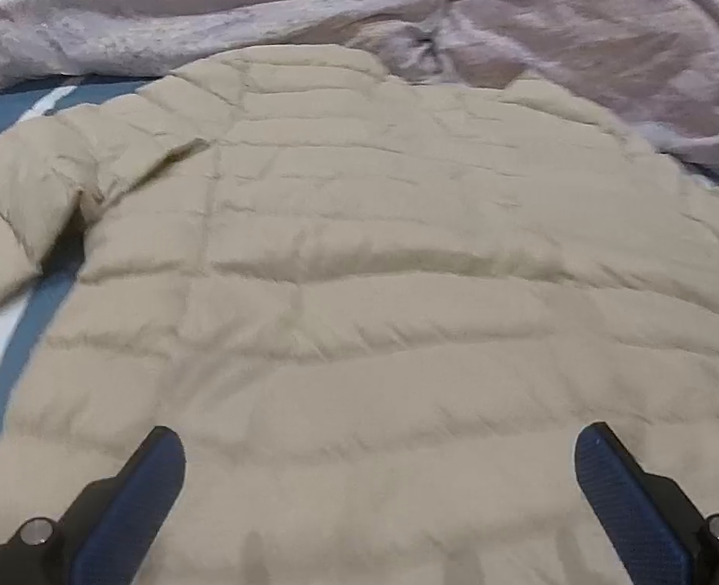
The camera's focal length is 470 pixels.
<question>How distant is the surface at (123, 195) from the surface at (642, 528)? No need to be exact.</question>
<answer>0.29 m</answer>
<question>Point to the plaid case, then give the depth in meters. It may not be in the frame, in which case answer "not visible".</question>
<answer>not visible</answer>
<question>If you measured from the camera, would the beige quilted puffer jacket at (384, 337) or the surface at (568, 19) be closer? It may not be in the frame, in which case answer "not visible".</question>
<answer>The beige quilted puffer jacket at (384, 337)</answer>
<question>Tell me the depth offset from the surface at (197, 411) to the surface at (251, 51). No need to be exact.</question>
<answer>0.23 m</answer>
